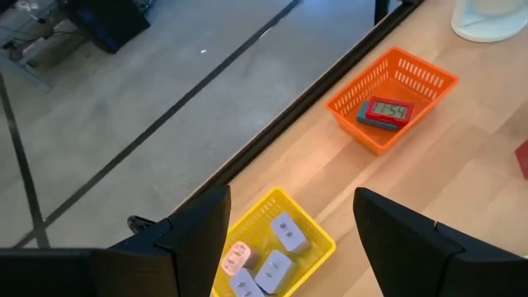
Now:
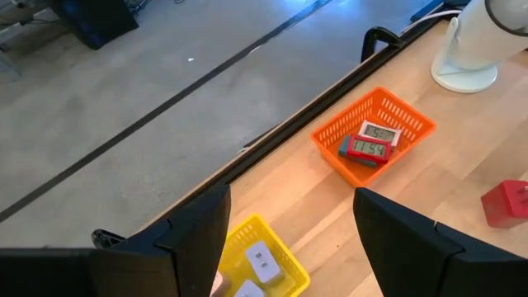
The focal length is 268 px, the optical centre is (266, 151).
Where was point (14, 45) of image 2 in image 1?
[42, 59]
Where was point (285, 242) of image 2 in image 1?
[309, 212]
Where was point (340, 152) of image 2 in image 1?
[358, 118]
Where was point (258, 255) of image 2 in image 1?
[283, 225]
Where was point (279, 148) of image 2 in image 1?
[295, 122]
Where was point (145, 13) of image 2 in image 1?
[155, 11]
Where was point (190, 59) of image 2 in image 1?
[202, 51]
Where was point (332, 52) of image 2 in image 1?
[345, 24]
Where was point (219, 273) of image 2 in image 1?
[246, 245]
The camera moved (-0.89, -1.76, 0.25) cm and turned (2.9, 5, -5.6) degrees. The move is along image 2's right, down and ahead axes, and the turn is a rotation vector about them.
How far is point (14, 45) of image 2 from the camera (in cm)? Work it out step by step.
In image 1: (42, 59)
Lens distortion: small
Corrected for the turn = (42, 59) rotated by (-2.9, -5, 5.6) degrees = (14, 43)
Shift in y = 43 - 45 = -2 px, too small to triangulate
Depth by eye: about 245.5 cm
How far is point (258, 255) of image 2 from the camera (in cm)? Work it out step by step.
In image 1: (283, 225)
Lens distortion: small
Corrected for the turn = (283, 225) rotated by (-2.9, -5, 5.6) degrees = (252, 240)
Shift in y = 240 - 255 = -15 px
Pixels from centre = 240 - 151 = 89 px
Depth = (focal length * move down - pixels from centre * move ahead) / shift = (268 * (-1.76) - 89 * 0.25) / (-15) = (-471.68 - 22.25) / (-15) = -493.93 / (-15) = 32.9 cm
